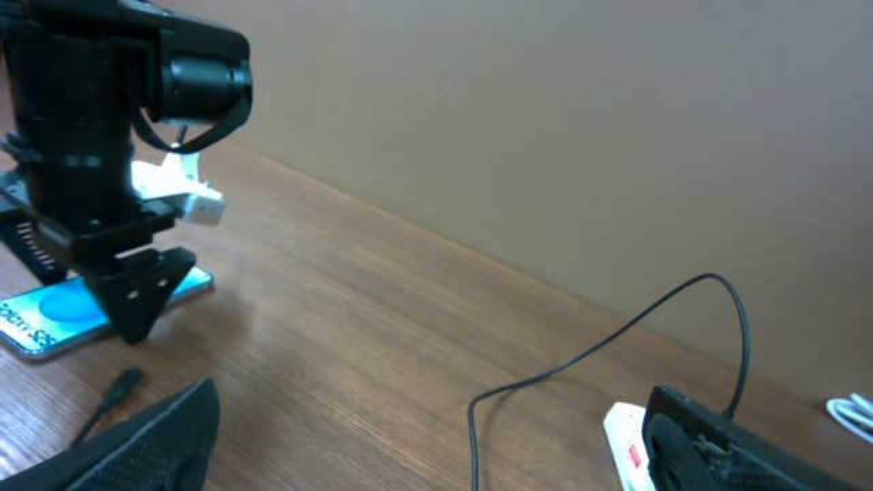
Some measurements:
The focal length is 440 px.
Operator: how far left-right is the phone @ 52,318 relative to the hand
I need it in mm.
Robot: Maybe 273 mm to the left.
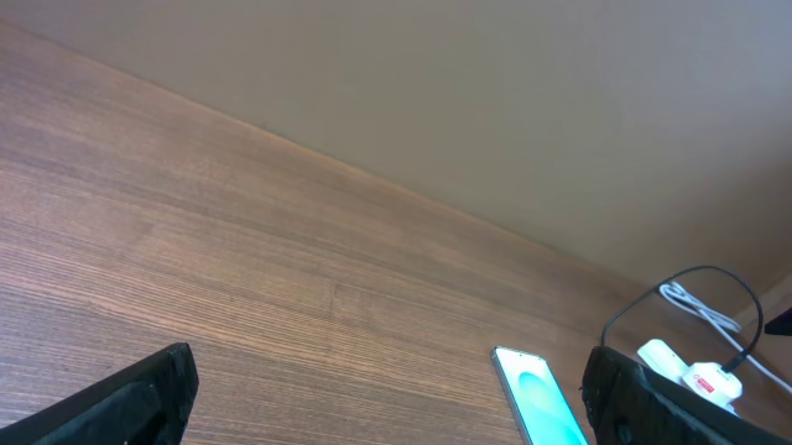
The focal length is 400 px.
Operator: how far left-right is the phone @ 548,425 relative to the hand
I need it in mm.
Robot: Maybe 136 mm to the right.
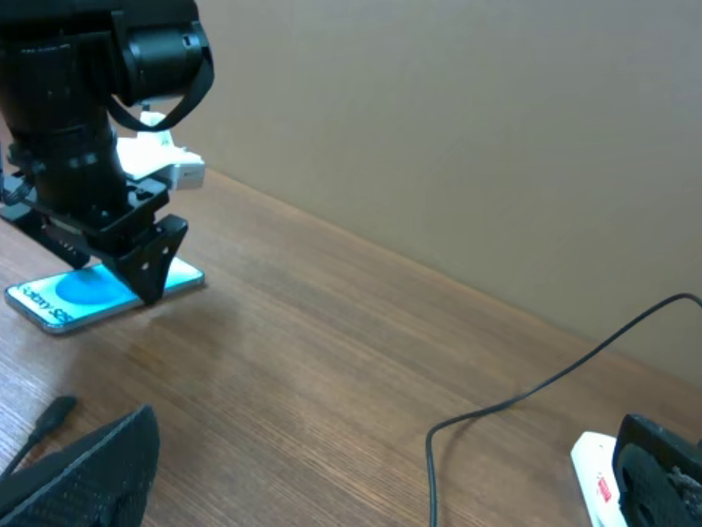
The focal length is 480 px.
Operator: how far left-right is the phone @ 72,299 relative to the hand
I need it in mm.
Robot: Maybe 252 mm to the left.
